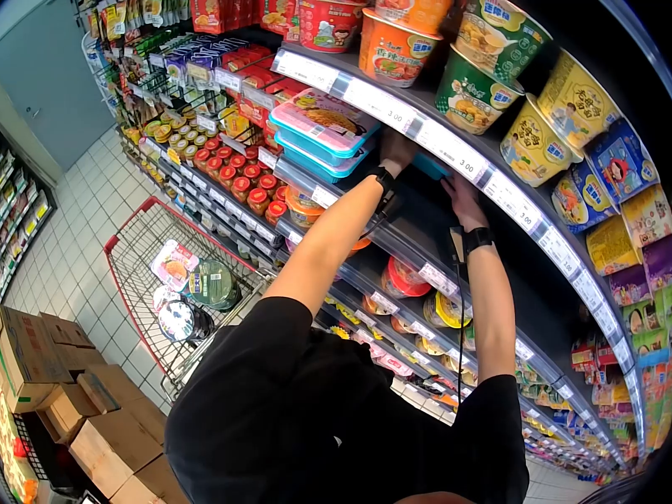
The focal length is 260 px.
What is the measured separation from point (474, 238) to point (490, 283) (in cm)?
9.3

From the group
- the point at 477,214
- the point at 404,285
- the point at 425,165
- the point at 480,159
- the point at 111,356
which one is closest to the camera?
the point at 480,159

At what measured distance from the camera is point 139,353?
4.059 feet

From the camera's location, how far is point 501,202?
291 mm

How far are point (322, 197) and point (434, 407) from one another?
5.623ft

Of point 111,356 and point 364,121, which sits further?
point 111,356

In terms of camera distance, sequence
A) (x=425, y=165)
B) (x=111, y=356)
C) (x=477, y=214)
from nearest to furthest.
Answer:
1. (x=477, y=214)
2. (x=425, y=165)
3. (x=111, y=356)

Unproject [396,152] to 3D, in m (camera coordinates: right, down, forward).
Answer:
(0.125, -0.201, 0.491)

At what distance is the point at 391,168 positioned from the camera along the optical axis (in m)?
0.466

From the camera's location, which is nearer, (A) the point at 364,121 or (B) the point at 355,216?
(B) the point at 355,216

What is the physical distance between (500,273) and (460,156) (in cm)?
22.8

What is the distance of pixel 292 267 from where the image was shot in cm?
34.0

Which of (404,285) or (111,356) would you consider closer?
(404,285)

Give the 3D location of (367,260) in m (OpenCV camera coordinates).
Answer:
(0.100, 0.028, 0.818)

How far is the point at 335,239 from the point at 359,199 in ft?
0.271

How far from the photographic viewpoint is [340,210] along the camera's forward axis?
395 millimetres

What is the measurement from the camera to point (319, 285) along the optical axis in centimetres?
33.4

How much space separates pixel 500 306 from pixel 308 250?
1.075ft

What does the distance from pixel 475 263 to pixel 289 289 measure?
334 mm

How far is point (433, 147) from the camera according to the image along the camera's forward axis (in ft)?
0.981

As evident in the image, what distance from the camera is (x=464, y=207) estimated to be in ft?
1.538

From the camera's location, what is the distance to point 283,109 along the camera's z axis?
17.45 inches

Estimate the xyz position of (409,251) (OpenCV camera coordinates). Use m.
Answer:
(0.156, -0.001, 0.536)
